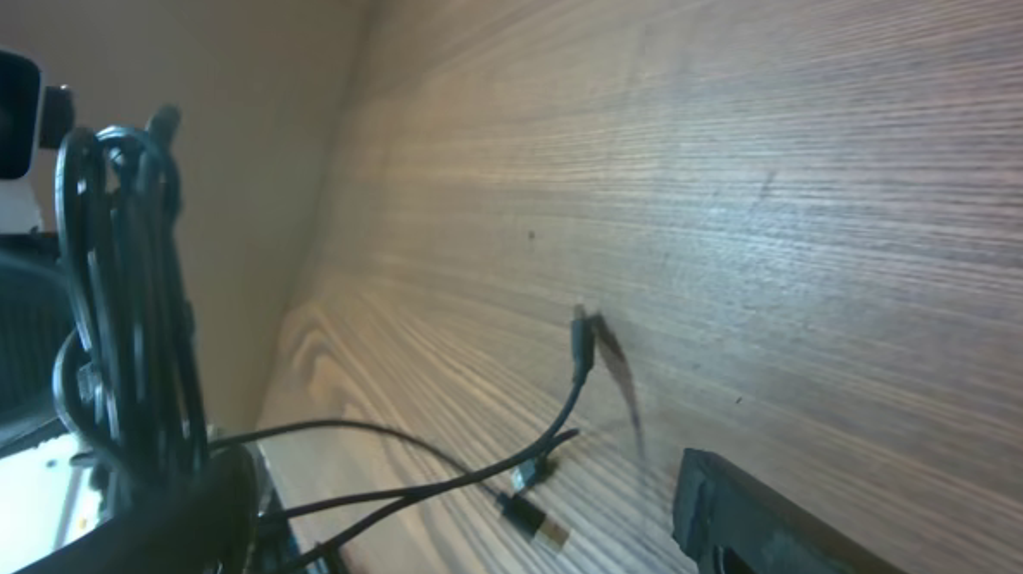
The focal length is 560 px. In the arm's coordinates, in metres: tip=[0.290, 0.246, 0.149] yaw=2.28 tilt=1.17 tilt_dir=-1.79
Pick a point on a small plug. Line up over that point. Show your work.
Small plug: pixel (527, 516)
Where the gripper would land: (881, 492)
Offset right in the image ≈ -0.182 m
Offset up in the image ≈ -0.008 m
Image right, in the arm's axes = (cos(yaw), sin(yaw)) = (cos(2.28), sin(2.28)) = (-0.651, 0.759)
Image up, in the arm's axes = (-sin(yaw), cos(yaw)) = (-0.759, -0.651)
Move = offset right × image right + offset up × image up = -0.182 × (-0.651, 0.759) + (-0.008) × (-0.759, -0.651) = (0.125, -0.133) m
Goal = tip + move = (0.290, 0.246) + (0.125, -0.133) = (0.415, 0.113) m
Length of the move = √(0.125² + (-0.133)²) = 0.183 m
Lined up before the move (within 0.02 m)? 0.183 ≥ 0.02, so no
